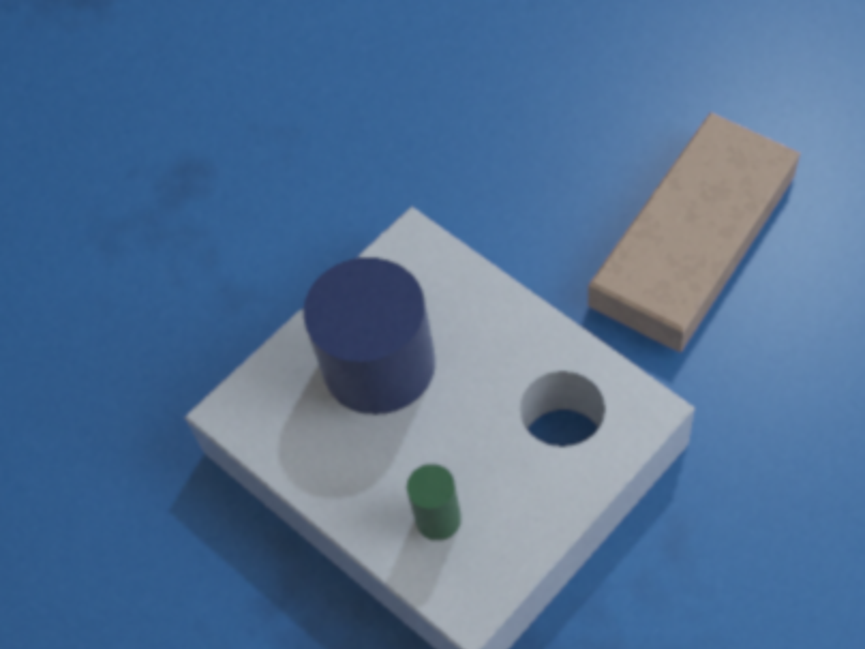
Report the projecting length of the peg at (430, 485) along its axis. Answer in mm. 15
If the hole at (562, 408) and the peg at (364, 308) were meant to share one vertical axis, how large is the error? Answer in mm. 38
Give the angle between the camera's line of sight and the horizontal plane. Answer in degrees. 58
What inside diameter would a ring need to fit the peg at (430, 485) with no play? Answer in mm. 9
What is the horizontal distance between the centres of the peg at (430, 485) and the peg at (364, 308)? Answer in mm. 36
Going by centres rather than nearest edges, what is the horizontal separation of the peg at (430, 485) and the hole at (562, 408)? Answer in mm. 33
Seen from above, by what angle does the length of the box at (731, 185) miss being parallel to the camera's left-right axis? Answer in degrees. 56
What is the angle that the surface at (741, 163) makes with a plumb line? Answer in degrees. 90
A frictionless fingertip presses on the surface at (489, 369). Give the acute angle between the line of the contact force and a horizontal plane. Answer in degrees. 90
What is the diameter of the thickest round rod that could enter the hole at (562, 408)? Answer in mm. 17
